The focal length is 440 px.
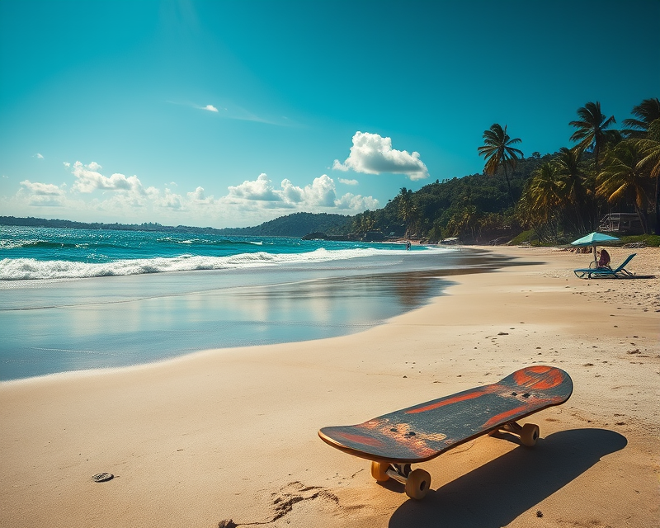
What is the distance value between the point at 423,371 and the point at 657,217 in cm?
3889

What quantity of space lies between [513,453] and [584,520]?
2.84ft

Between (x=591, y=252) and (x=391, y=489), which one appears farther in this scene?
(x=591, y=252)

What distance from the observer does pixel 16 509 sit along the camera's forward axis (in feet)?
9.20

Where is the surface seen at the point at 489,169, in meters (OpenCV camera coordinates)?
(24.06, -14.24, 66.75)

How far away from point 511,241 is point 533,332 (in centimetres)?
7136

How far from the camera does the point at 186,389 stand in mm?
5020

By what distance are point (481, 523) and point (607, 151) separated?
51647 millimetres

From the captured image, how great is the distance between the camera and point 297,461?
329 centimetres

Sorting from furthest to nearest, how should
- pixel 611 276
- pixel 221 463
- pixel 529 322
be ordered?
pixel 611 276 > pixel 529 322 > pixel 221 463

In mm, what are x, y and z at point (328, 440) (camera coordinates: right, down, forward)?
(-7, 1047, 2619)

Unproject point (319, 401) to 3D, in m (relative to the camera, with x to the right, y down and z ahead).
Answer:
(-0.10, 1.39, 4.50)

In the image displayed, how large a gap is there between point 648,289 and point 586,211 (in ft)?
153

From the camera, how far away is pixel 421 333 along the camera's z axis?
7746 mm

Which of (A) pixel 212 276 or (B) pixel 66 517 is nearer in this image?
(B) pixel 66 517

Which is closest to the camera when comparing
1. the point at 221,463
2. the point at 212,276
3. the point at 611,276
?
the point at 221,463

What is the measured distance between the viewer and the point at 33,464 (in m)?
3.36

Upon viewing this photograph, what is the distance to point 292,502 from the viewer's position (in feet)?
9.06

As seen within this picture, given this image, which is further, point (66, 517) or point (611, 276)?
point (611, 276)

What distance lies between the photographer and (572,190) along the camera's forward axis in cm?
4978

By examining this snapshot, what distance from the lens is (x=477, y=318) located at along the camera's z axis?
9.08 m

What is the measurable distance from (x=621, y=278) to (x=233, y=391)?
49.9 ft

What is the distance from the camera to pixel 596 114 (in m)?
47.7
